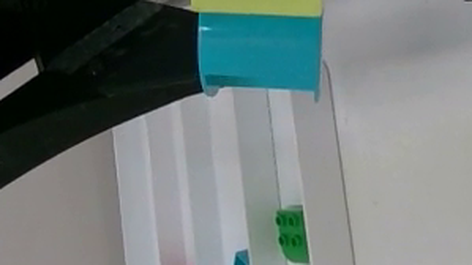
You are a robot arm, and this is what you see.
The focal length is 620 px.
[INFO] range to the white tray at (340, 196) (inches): 18.7
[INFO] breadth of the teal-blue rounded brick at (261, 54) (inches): 1.2
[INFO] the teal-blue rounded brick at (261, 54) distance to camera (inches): 6.2
